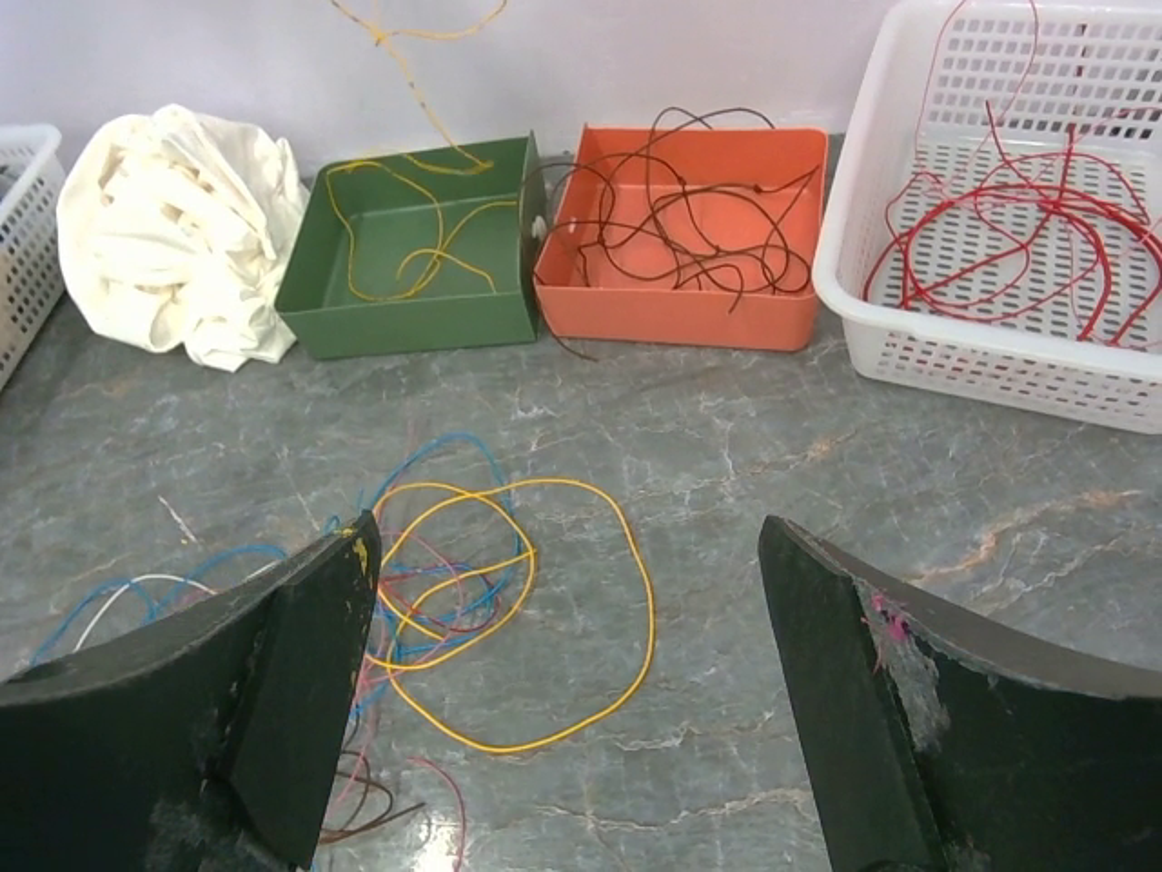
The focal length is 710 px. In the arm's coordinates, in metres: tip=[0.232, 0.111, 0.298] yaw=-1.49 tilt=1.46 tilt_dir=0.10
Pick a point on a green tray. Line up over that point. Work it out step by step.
Green tray: at (458, 313)
Where the gripper would land: (664, 764)
Gap right in the picture ≈ -0.127 m
Gap up in the picture ≈ 0.305 m
Picture right, in the arm's axes = (cos(yaw), sin(yaw)) = (cos(-1.49), sin(-1.49)) = (0.081, -0.997)
Picture up, in the arm's axes = (-sin(yaw), cos(yaw)) = (0.997, 0.081)
Move = gap right · picture right + gap up · picture up = -0.127 · (0.081, -0.997) + 0.305 · (0.997, 0.081) = (0.294, 0.151) m
Goal = tip + move = (0.232, 0.111) + (0.294, 0.151) = (0.526, 0.262) m
Distance to move = √(0.294² + 0.151²) = 0.331 m
Lined up before moving (within 0.02 m)? 0.331 ≥ 0.02, so no
